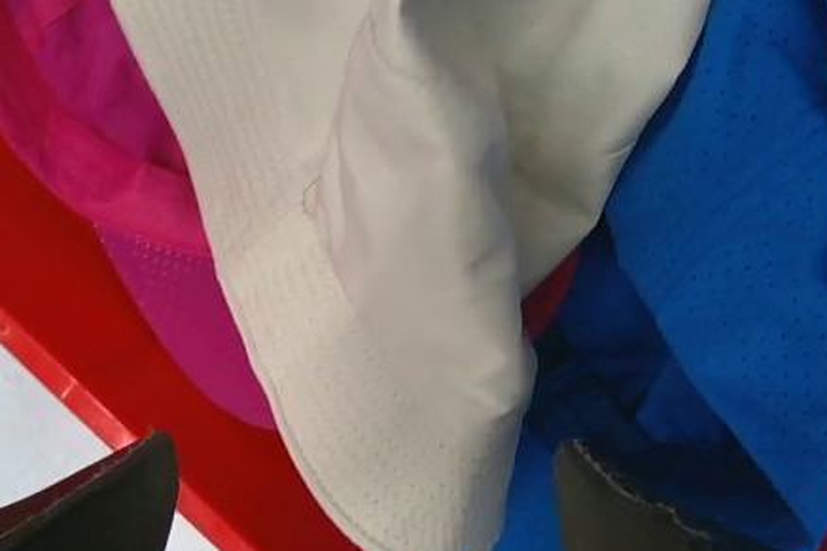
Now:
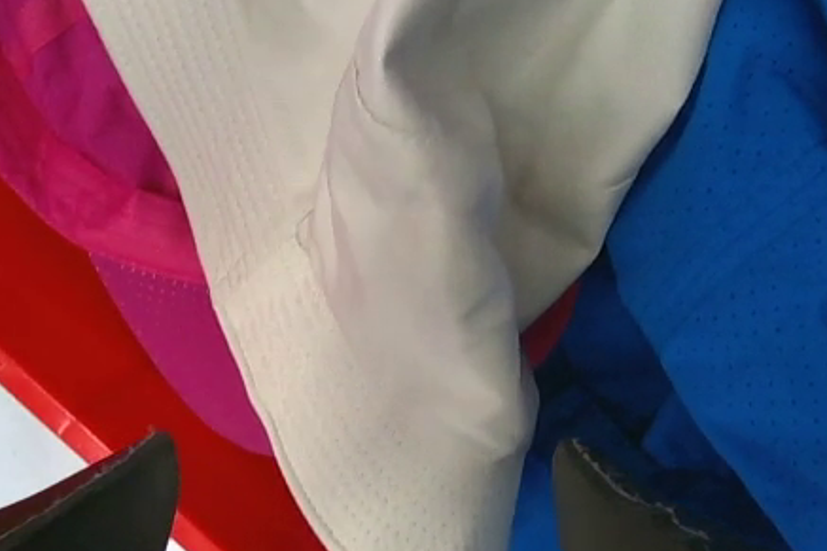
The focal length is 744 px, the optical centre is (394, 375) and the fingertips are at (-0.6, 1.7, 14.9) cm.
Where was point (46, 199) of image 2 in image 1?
[54, 171]
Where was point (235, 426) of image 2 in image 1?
[236, 398]
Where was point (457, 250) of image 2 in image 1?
[465, 200]
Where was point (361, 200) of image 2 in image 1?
[370, 156]
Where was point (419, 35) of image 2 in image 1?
out of view
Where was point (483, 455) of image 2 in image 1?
[482, 413]
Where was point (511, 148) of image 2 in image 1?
[515, 116]
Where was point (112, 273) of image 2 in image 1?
[117, 245]
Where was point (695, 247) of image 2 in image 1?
[691, 207]
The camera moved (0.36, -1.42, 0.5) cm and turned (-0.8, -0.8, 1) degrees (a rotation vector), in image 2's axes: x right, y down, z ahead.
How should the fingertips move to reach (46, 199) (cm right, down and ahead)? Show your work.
Match in image 1: (54, 171)
Lens distortion: small
Without the rotation = (54, 171) rotated by (0.8, 0.8, -1) degrees = (62, 167)
Parallax in y = 167 - 199 = -32 px
Pixels from centre = 167 - 375 = -208 px
Depth = (focal length * move down - pixels from centre * move ahead) / parallax = (744 * (-1.42) - (-208) * 0.5) / (-32) = (-1056.48 - (-104)) / (-32) = -952.48 / (-32) = 29.8 cm
Right of the camera = (x - centre x) * depth / focal length = (46 - 394) * 29.8 / 744 = -13.9 cm
Down from the camera = (y - centre y) * depth / focal length = (199 - 375) * 29.8 / 744 = -7.0 cm
Offset = (right, down, depth) - fingertips = (-13.9, -7.0, 29.8) - (-0.6, 1.7, 14.9) = (-13.3, -8.7, 14.9) cm
Between the fingers? no
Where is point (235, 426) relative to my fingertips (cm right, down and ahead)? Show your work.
Match in image 1: (236, 398)
Lens distortion: small
Without the rotation = (236, 398) rotated by (0.8, 0.8, -1) degrees = (247, 390)
Parallax in y = 390 - 426 = -36 px
Pixels from centre = 390 - 375 = 15 px
Depth = (focal length * move down - pixels from centre * move ahead) / parallax = (744 * (-1.42) - 15 * 0.5) / (-36) = (-1056.48 - 7.5) / (-36) = -1063.98 / (-36) = 29.6 cm
Right of the camera = (x - centre x) * depth / focal length = (235 - 394) * 29.6 / 744 = -6.3 cm
Down from the camera = (y - centre y) * depth / focal length = (426 - 375) * 29.6 / 744 = 2.0 cm
Offset = (right, down, depth) - fingertips = (-6.3, 2.0, 29.6) - (-0.6, 1.7, 14.9) = (-5.7, 0.3, 14.7) cm
Between the fingers? no
